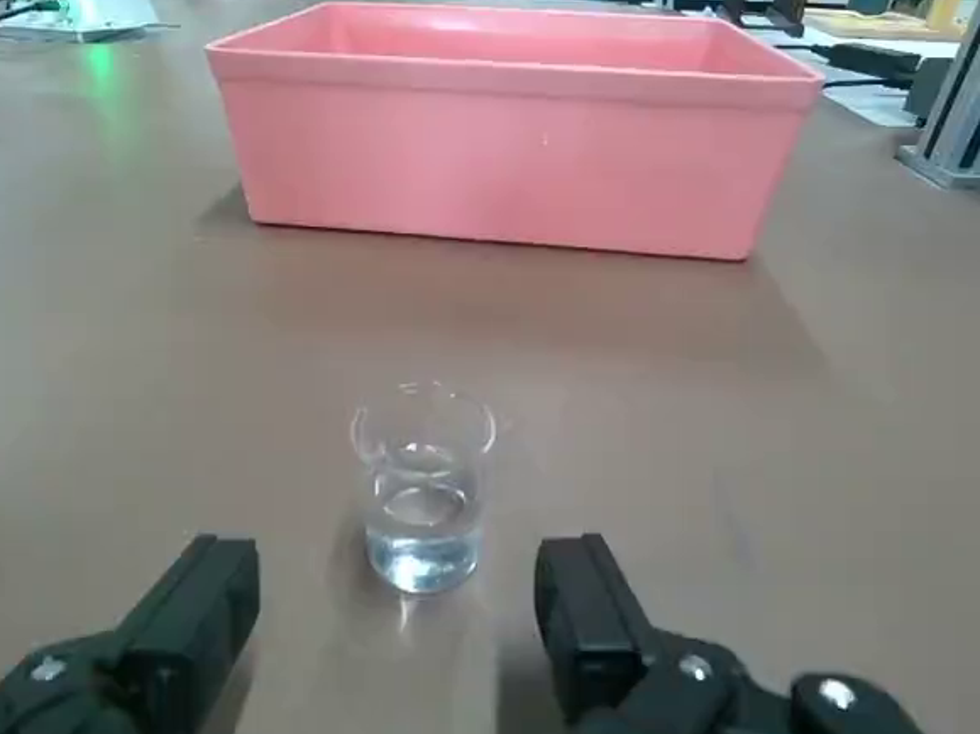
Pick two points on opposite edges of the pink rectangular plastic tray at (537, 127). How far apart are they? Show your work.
True size ≈ 29.9 cm
Opposite edges: (225, 103), (792, 143)
Size in the image = sqrt((792 - 225)^2 + (143 - 103)^2) = 568 px
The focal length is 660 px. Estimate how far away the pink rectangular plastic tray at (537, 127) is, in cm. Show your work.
Distance = focal length * true size / size in the image = 660 * 29.9 / 568 = 34.7 cm
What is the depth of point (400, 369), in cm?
27.8
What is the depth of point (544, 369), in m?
0.281
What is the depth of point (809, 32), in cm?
122.9
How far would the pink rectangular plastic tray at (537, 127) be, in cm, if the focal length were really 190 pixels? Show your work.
Distance = focal length * true size / size in the image = 190 * 29.9 / 568 = 10.0 cm
